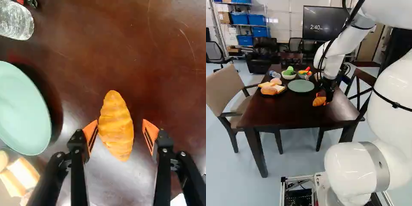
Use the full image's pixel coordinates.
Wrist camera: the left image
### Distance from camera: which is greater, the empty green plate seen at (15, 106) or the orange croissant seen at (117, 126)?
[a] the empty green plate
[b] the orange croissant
a

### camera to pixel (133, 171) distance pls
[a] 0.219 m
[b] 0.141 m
a

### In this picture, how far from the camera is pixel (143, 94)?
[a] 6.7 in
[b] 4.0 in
a

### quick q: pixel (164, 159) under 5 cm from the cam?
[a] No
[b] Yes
a

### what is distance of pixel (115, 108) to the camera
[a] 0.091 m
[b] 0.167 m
b

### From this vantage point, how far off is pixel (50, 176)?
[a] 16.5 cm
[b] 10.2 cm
b

